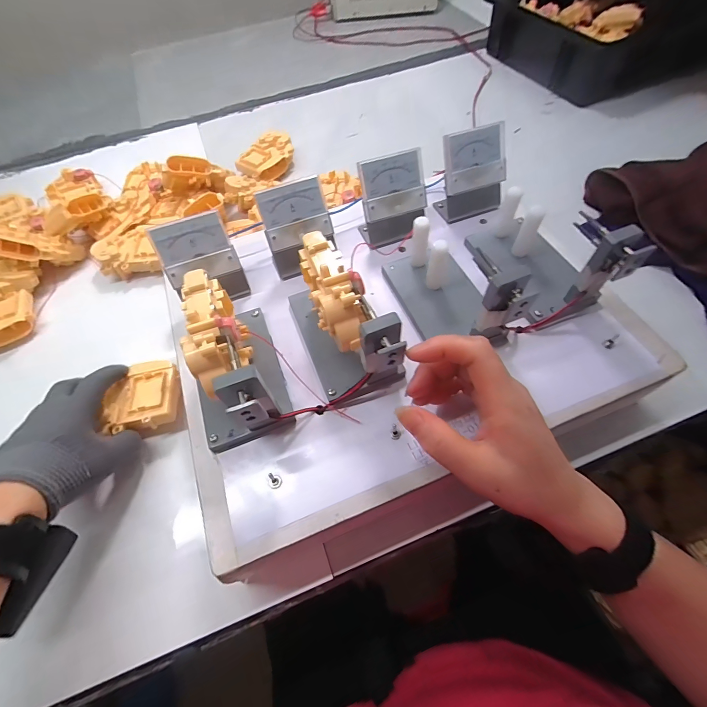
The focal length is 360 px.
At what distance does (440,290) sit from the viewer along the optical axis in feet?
1.111

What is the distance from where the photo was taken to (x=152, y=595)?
301mm

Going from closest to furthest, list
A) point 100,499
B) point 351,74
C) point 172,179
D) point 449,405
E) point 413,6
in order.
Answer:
point 449,405 < point 100,499 < point 172,179 < point 351,74 < point 413,6

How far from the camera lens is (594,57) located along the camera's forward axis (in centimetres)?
59.4

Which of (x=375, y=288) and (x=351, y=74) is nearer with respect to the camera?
(x=375, y=288)

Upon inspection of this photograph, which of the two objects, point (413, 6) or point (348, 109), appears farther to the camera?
point (413, 6)

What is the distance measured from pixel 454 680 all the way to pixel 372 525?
0.487ft

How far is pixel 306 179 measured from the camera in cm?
33.5

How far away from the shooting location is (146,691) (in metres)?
0.906

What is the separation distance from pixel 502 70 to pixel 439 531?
0.857 meters

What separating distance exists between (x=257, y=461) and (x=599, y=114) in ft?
2.494

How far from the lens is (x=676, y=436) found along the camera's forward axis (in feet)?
2.981

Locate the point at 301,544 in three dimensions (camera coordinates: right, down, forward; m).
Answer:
(-0.045, 0.165, 0.310)

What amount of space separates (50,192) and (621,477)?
4.259 feet

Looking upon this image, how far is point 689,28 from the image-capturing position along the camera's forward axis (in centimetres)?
56.5

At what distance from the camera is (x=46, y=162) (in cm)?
65.0

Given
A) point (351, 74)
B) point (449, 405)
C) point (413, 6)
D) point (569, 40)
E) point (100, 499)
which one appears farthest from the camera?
point (413, 6)

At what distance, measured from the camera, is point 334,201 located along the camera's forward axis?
501mm

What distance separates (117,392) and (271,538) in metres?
0.232

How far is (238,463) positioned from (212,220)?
0.691 ft

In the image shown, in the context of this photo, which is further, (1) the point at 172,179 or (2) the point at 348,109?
(2) the point at 348,109

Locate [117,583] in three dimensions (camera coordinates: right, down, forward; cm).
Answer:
(-20.1, 19.6, 30.5)

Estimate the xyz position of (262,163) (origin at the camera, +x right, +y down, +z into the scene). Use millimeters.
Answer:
(-141, -295, 556)
